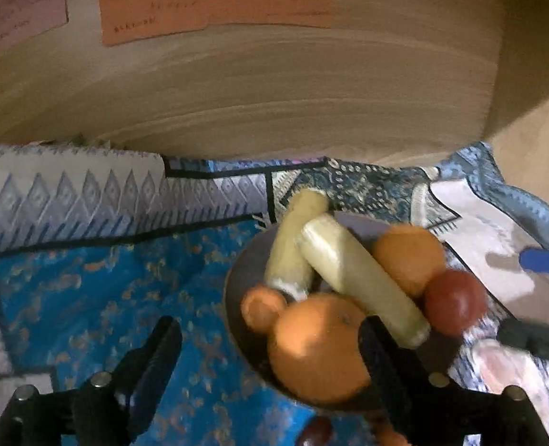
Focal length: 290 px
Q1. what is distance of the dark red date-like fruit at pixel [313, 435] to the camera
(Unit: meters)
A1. ~0.135 meters.

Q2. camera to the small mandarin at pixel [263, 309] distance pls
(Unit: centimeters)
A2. ~18.2 centimeters.

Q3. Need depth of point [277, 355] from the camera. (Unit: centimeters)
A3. ~14.4 centimeters.

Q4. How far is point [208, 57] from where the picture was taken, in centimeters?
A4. ~22.4 centimeters.

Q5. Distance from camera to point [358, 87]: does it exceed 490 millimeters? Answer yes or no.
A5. No.

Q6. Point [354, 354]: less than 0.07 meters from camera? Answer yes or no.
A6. No.

